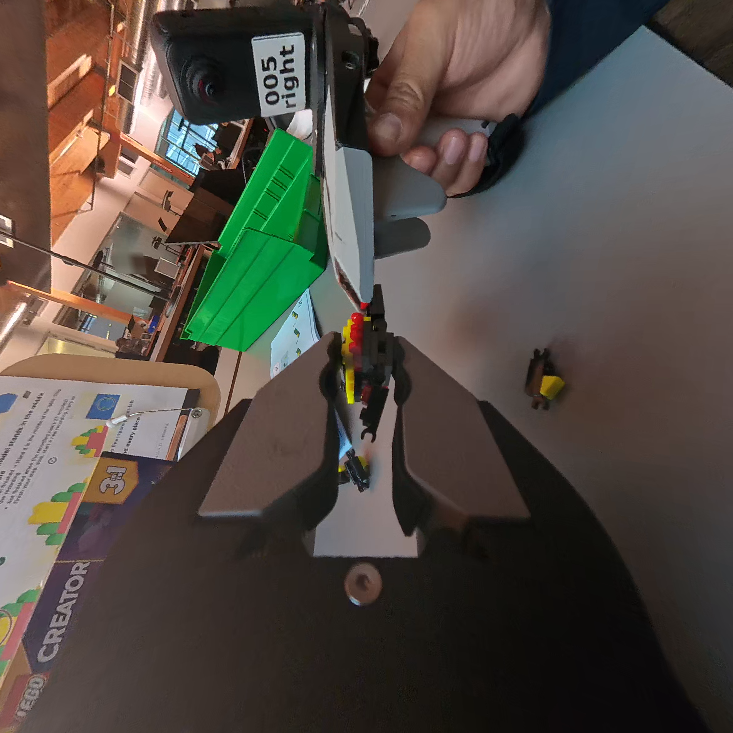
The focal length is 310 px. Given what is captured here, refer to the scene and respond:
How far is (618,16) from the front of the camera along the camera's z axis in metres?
0.159

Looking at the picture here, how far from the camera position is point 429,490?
0.068m

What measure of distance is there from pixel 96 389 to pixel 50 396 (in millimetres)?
41

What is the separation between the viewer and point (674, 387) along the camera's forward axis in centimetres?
10.6

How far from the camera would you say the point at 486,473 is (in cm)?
7.2

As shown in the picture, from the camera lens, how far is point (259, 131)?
3.230 metres

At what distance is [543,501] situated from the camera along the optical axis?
0.066 m

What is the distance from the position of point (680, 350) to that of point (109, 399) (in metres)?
0.483

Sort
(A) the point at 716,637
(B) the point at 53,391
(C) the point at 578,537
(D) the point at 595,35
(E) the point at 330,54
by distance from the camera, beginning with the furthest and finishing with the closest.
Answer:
1. (B) the point at 53,391
2. (D) the point at 595,35
3. (E) the point at 330,54
4. (A) the point at 716,637
5. (C) the point at 578,537

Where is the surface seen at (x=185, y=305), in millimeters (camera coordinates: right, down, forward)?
(-1187, -398, 2043)

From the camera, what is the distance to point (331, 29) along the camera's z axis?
13.5 centimetres

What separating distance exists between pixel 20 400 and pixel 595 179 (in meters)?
0.541

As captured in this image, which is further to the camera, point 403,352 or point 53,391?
point 53,391

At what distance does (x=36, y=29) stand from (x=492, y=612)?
5.019 m

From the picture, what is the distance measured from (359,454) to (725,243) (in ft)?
0.668

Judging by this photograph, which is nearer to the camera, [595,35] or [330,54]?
[330,54]

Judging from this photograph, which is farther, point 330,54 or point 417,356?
point 330,54

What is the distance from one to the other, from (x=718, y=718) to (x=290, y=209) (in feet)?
1.989

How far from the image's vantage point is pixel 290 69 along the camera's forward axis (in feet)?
0.599

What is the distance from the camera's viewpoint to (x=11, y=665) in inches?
6.89

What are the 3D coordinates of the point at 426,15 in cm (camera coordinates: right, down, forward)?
(2.8, -16.2, 14.3)

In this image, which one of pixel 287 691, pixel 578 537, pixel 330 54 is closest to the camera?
pixel 287 691

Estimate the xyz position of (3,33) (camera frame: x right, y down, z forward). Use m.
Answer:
(-3.213, -2.950, 2.770)
